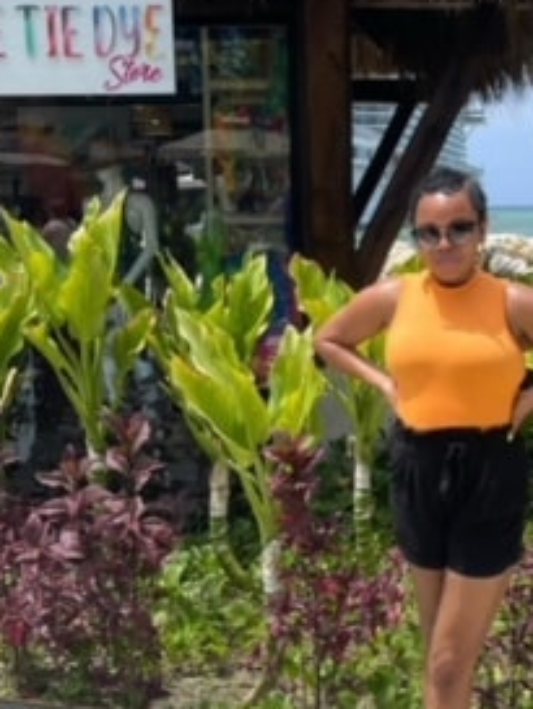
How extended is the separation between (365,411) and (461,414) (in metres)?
1.60

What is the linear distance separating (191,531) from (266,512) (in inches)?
48.9

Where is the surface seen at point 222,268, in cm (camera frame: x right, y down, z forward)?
(-21, -41, 630)

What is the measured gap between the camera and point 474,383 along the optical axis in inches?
99.9

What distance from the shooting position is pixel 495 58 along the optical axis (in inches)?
304

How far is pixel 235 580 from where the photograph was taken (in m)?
4.17

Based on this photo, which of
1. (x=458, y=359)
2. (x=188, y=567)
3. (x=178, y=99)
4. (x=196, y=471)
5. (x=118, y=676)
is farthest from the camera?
(x=178, y=99)

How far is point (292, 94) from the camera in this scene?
6.39 m

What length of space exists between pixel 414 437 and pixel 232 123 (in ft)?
13.1

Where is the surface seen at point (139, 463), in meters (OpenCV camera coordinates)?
(-0.37, 0.32, 3.77)

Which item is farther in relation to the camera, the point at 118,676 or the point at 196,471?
the point at 196,471

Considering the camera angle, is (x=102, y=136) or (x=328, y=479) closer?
(x=328, y=479)

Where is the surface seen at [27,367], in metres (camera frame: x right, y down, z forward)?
(-0.97, 0.06, 5.41)

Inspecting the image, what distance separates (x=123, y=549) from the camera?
345 centimetres

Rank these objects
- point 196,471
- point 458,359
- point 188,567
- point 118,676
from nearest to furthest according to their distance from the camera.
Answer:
point 458,359 < point 118,676 < point 188,567 < point 196,471

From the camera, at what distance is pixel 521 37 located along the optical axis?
7.43m

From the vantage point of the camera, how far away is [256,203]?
21.0 ft

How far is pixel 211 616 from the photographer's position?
398 cm

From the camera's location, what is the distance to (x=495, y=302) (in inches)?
101

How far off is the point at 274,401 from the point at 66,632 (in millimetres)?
854

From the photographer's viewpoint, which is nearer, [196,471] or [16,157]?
[196,471]

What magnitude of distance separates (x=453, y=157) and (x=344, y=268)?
9.26 metres

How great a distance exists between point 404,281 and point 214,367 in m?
1.10
